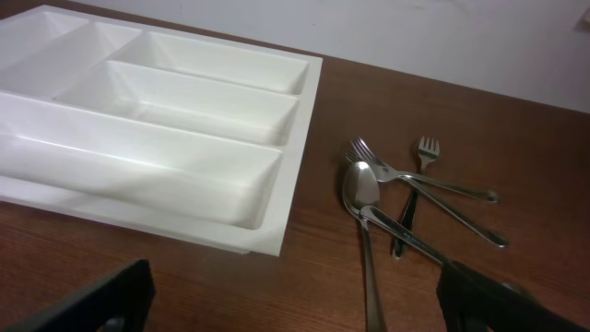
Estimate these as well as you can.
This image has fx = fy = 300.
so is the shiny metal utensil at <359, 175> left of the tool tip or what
No
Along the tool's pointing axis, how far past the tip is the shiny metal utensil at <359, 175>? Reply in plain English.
Along the gripper's pointing direction, the shiny metal utensil at <359, 175> lies ahead of the fingertips by 20.0 cm.
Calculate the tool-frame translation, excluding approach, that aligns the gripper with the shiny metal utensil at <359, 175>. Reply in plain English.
The alignment correction needed for the shiny metal utensil at <359, 175> in the end effector's frame is 6.7 cm to the right and 6.5 cm down.
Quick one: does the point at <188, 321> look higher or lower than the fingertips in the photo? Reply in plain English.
The point at <188, 321> is lower in the photo.
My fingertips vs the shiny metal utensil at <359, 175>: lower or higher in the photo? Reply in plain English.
The fingertips are lower in the photo.
